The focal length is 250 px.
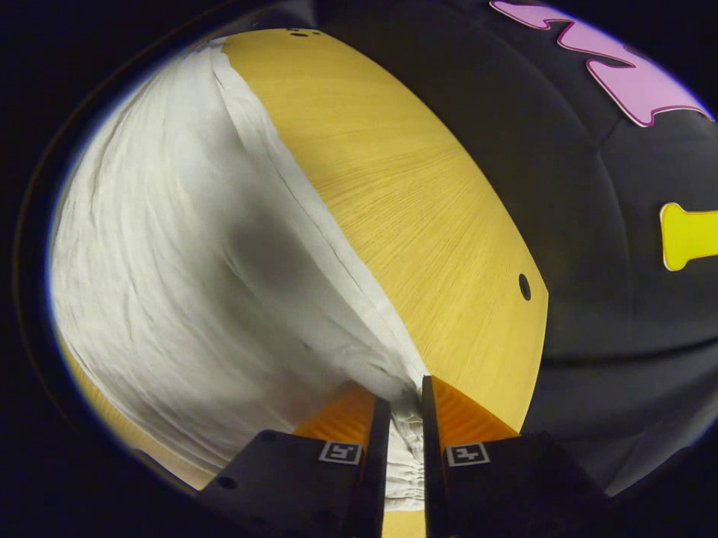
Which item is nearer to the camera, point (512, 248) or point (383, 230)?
point (383, 230)

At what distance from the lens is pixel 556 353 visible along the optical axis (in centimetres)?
42.5

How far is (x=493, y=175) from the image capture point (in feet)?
1.24

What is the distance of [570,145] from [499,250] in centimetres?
24.6

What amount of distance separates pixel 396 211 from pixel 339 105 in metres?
0.18

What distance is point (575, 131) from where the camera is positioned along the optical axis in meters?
0.19

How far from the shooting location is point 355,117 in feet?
0.80

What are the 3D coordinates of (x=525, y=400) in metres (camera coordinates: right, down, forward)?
(0.244, 0.234, 0.251)

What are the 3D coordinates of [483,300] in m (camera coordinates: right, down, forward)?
(0.144, 0.042, 0.251)

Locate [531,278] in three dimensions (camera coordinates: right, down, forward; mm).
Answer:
(334, 19, 384)

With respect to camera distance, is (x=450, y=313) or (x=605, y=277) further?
(x=605, y=277)

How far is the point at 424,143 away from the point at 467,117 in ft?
0.43

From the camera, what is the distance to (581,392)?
32.2 centimetres

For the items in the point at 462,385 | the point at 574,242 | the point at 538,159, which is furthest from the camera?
the point at 574,242

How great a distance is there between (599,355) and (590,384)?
0.09m

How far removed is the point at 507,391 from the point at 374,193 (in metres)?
0.32

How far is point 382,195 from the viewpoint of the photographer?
22.0 centimetres

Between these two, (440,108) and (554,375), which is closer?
(440,108)

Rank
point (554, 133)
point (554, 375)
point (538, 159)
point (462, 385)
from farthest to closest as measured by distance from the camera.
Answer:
point (554, 375), point (538, 159), point (554, 133), point (462, 385)

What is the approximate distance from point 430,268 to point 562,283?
0.44 metres

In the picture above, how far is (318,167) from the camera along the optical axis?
7.49 inches

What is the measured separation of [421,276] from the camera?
20.9 centimetres

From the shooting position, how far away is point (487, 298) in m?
0.26
